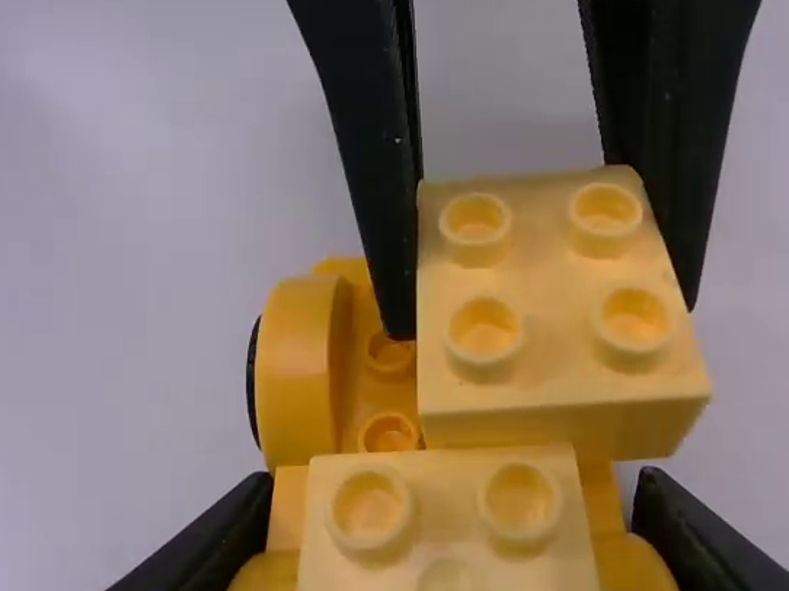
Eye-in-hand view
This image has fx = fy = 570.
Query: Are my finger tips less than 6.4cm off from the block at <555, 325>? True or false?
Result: True.
